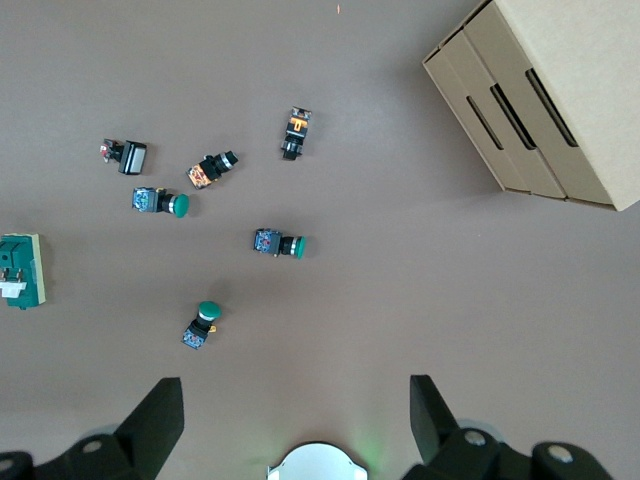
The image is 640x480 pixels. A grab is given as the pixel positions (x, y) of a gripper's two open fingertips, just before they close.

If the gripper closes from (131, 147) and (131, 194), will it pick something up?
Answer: No

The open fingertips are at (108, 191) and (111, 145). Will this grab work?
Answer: No

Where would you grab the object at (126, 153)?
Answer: [[123, 181], [138, 130]]

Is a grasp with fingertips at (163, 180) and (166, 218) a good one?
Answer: Yes

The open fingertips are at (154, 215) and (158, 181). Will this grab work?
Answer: Yes

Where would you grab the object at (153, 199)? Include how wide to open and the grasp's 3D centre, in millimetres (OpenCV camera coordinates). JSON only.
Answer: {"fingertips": [[162, 217], [165, 182]], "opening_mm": 57, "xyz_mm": [-254, -67, 619]}

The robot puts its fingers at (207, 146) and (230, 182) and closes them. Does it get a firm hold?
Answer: Yes

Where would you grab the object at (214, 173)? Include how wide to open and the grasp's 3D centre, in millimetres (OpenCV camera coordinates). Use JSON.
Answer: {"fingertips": [[203, 152], [226, 181]], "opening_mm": 57, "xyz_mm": [-169, -117, 609]}

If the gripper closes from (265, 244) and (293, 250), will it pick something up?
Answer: No

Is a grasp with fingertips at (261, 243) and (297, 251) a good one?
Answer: No

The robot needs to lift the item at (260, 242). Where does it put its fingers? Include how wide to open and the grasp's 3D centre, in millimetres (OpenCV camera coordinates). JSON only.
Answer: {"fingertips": [[277, 258], [284, 225]], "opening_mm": 55, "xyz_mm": [-68, 1, 634]}

